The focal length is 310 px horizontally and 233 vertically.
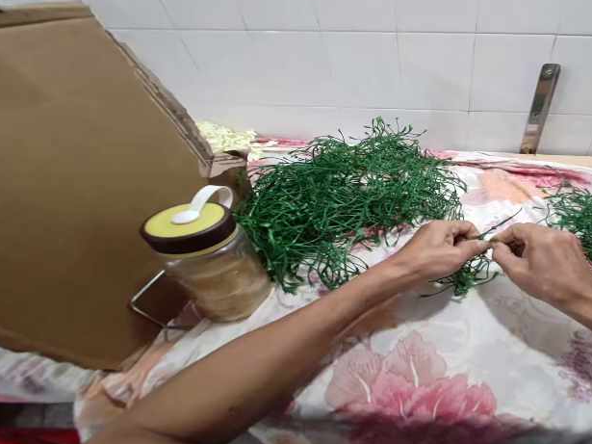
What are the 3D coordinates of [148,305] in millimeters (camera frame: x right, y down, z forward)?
(-135, 108, 458)

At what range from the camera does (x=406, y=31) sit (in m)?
0.48

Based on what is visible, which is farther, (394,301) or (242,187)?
(242,187)

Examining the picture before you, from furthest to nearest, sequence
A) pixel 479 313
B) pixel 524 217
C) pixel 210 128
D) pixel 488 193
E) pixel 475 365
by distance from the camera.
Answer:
pixel 210 128 > pixel 488 193 > pixel 524 217 > pixel 479 313 > pixel 475 365

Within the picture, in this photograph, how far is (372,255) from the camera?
18.25 inches

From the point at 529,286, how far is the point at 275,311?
0.30 m

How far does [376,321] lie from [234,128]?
0.73m

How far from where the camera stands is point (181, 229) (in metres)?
0.34

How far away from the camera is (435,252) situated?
0.30 metres

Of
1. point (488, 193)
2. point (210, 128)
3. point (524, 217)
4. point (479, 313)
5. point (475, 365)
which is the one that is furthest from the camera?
point (210, 128)

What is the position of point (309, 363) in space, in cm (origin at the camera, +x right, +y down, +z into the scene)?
(2.0, 16.6, 33.8)

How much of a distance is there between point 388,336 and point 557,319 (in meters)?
0.19

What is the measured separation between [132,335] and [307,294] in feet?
0.54

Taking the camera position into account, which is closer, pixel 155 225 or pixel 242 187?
pixel 155 225

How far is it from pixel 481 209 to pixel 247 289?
0.36m

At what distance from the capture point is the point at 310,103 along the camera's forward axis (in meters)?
0.71

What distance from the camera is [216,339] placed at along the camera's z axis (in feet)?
1.45

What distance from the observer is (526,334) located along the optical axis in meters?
0.30

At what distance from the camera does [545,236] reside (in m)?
0.25

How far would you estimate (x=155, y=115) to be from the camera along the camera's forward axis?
40.9cm

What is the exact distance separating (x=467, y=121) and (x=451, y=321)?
0.52 metres

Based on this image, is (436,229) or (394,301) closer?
(436,229)

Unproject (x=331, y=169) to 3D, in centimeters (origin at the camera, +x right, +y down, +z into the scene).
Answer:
(5.1, -10.9, 52.0)
